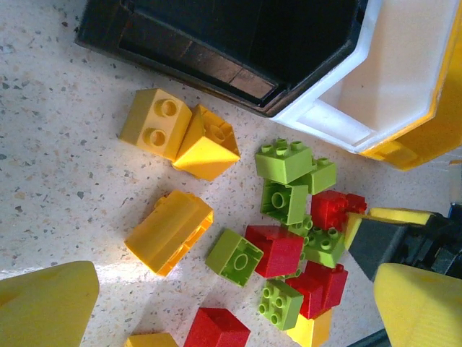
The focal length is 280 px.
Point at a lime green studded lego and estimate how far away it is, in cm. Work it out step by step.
Pixel: (233, 258)
Opposite edges: (215, 246), (253, 270)
Size in pixels = √((253 - 215)² + (270 - 246)²) = 45 px
Real size ≈ 3.6 cm
Distance = focal length · real size / size in pixels = 280 · 3.6 / 45 = 22.4 cm
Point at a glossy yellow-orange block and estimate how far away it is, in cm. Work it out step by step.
Pixel: (182, 217)
Opposite edges: (142, 261), (197, 197)
Size in pixels = √((197 - 142)² + (261 - 197)²) = 84 px
Real size ≈ 4.6 cm
Distance = focal length · real size / size in pixels = 280 · 4.6 / 84 = 15.3 cm
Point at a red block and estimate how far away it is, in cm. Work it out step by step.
Pixel: (215, 328)
Opposite edges: (191, 327), (245, 327)
Size in pixels = 245 - 191 = 54 px
Real size ≈ 4.2 cm
Distance = focal length · real size / size in pixels = 280 · 4.2 / 54 = 21.8 cm
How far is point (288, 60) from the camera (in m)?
0.169
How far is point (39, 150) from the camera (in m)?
0.138
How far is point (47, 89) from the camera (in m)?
0.135
